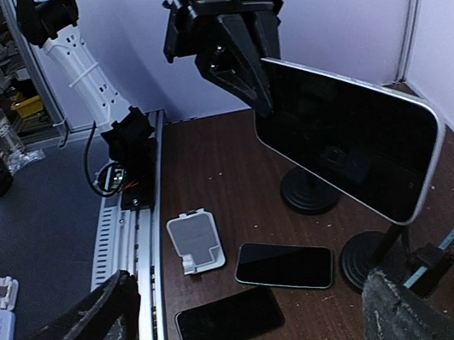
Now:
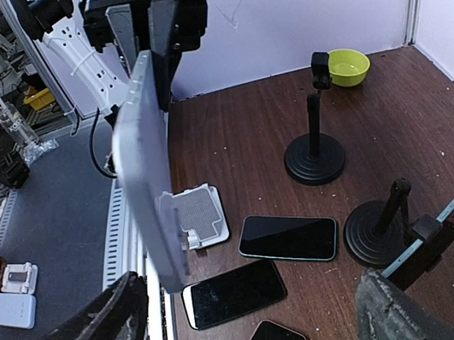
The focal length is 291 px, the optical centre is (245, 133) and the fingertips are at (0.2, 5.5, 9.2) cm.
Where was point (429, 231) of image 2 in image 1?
[433, 259]
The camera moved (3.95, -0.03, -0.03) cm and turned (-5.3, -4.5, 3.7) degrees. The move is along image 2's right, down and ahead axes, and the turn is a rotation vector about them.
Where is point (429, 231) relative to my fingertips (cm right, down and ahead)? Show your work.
Match in image 1: (433, 259)
Lens distortion: too large to triangulate
Estimated depth ≈ 22.3 cm
Right of the camera ≈ 17.3 cm
Down from the camera ≈ 9.2 cm
From the fingertips = (right, down, depth) − fingertips = (17.3, 9.2, 22.3) − (0.2, 5.5, 9.2) = (17.1, 3.7, 13.1) cm
Would the fingertips close on that exact spot? no
